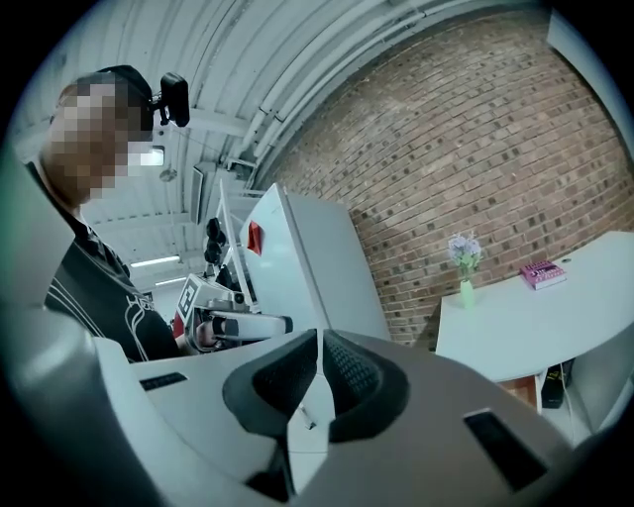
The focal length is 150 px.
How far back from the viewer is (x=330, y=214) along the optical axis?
86.4cm

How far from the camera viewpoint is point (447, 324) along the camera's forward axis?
479 millimetres

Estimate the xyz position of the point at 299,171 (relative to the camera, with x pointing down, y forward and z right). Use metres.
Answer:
(-0.834, 1.420, -0.206)

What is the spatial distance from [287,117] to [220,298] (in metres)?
1.659

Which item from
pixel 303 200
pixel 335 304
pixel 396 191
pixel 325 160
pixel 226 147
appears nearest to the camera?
pixel 335 304

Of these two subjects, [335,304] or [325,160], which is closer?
[335,304]

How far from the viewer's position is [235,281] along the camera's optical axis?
106.8cm

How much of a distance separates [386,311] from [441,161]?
1043 mm

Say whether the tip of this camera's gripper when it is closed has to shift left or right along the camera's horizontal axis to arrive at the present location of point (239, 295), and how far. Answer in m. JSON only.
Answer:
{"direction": "left", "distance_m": 0.130}

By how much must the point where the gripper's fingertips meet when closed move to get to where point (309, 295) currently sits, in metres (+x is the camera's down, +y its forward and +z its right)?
(0.110, 0.444, -0.031)

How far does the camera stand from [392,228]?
908mm

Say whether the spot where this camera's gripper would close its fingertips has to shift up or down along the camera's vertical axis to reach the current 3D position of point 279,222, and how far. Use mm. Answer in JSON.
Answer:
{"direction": "up", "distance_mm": 181}

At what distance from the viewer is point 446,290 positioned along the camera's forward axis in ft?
2.370

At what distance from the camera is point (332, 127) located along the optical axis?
1083 millimetres

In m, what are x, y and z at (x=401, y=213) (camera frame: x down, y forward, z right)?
(-0.248, 0.858, 0.518)

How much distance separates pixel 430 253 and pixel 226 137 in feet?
7.901

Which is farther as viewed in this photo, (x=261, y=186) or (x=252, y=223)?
(x=261, y=186)

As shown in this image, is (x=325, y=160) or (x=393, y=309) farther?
(x=325, y=160)

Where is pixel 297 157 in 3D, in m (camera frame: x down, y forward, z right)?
(-1.001, 1.413, -0.232)

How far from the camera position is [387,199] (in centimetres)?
90.3

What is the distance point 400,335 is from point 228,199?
1697 millimetres

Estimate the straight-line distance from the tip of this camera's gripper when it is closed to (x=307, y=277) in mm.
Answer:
464

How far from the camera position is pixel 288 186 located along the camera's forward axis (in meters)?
1.558

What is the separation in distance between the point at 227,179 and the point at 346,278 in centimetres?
199.5

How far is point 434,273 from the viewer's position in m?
0.766

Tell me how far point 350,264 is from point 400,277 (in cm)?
38.2

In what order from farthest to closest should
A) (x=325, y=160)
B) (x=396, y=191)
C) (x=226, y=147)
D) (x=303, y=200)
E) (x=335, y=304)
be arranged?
(x=226, y=147)
(x=325, y=160)
(x=396, y=191)
(x=303, y=200)
(x=335, y=304)
